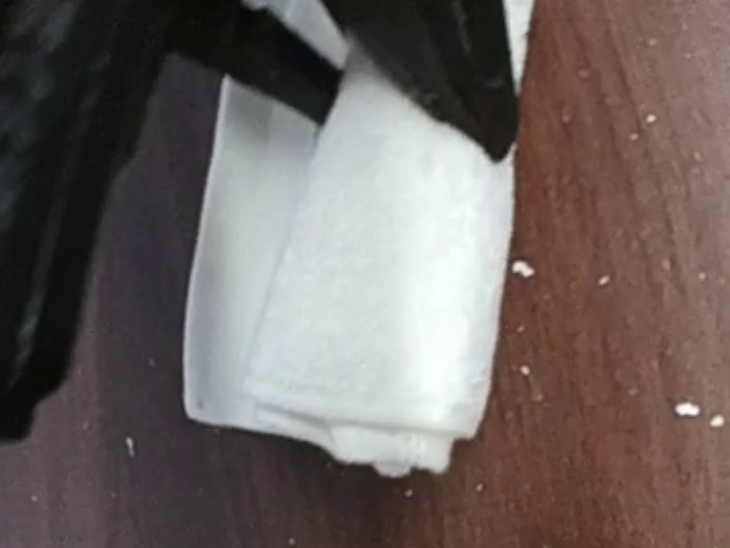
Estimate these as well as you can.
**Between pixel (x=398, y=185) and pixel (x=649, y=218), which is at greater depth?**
pixel (x=649, y=218)

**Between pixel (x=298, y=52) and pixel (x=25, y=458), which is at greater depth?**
pixel (x=25, y=458)

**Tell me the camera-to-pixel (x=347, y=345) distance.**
126 millimetres

